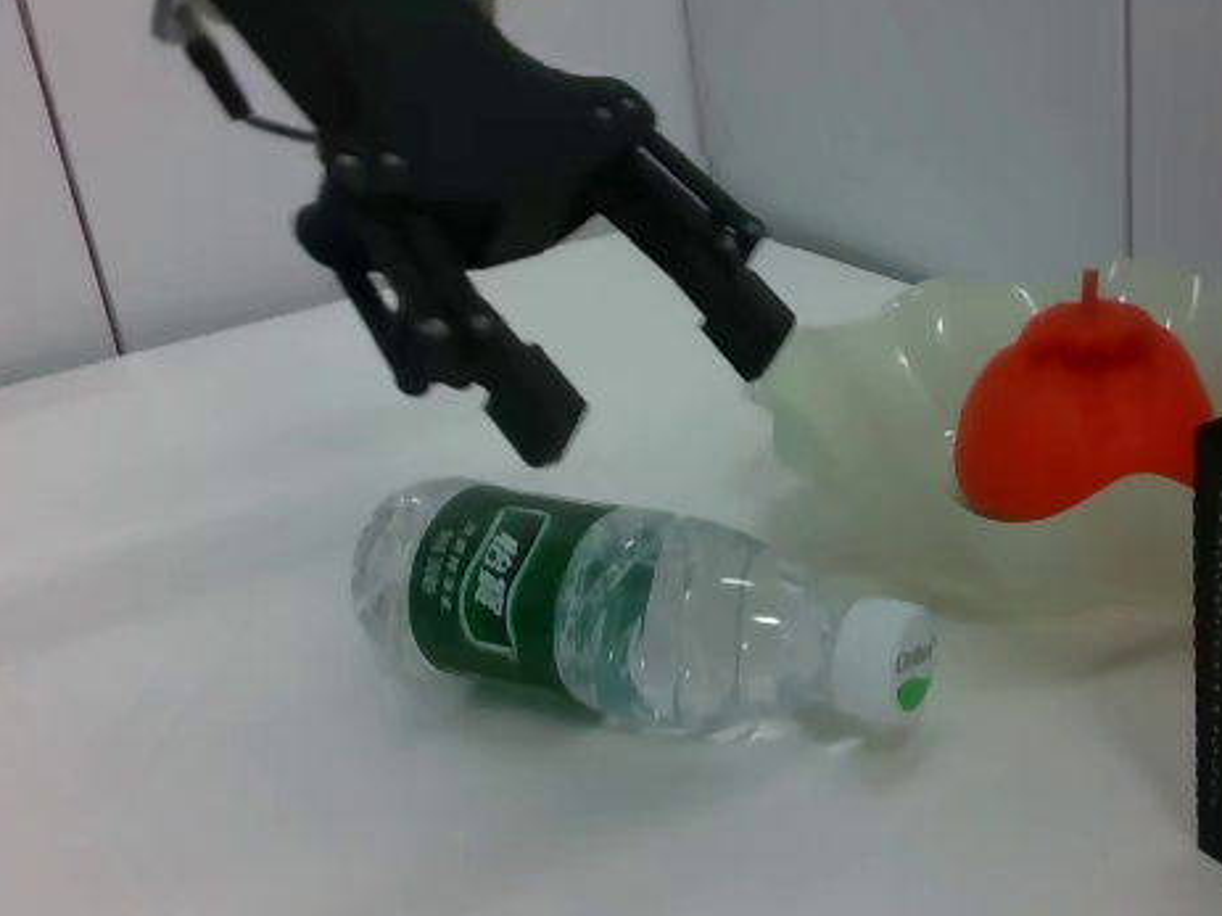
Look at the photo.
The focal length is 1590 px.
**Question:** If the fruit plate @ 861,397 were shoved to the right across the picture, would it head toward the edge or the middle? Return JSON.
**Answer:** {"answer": "the edge"}

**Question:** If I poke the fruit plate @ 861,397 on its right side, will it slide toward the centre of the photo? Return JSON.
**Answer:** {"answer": "yes"}

